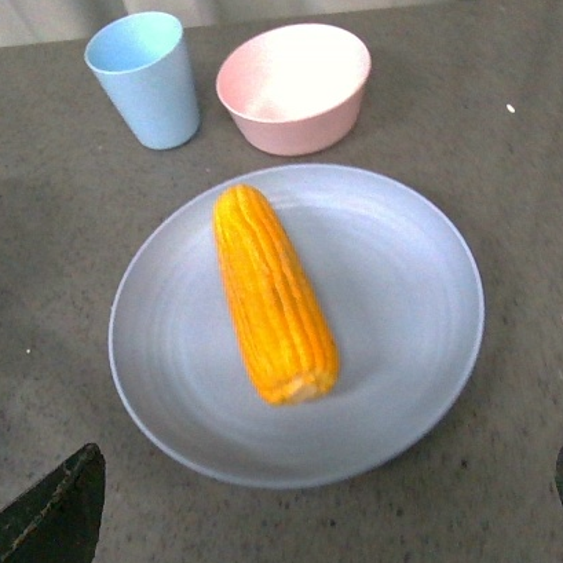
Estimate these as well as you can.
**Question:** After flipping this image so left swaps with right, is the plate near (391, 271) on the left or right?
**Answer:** left

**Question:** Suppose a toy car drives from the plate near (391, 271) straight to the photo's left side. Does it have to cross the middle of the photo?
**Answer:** yes

